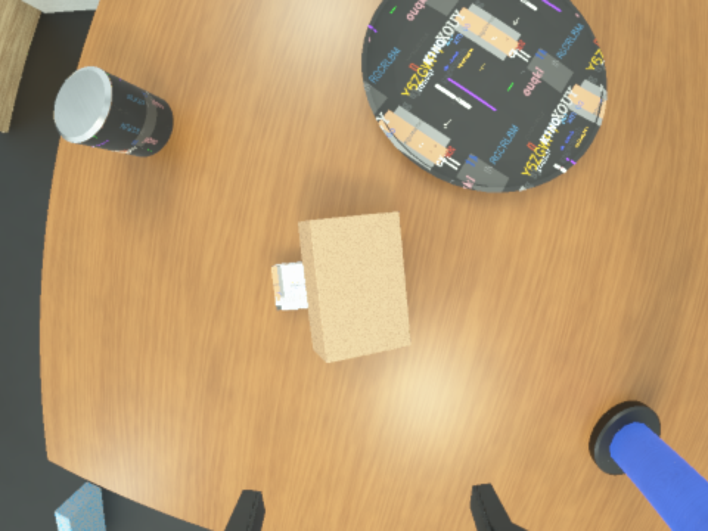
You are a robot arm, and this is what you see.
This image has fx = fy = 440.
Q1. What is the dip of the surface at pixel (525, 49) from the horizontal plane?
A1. 0°

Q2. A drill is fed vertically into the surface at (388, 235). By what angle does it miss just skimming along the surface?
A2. 66°

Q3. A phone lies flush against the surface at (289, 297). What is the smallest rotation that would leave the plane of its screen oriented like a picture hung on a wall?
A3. 90°

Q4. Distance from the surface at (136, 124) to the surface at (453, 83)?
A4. 29.5 cm

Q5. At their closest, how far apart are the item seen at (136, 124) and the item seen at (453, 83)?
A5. 19.7 cm

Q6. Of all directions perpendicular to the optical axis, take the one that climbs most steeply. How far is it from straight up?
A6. 82°

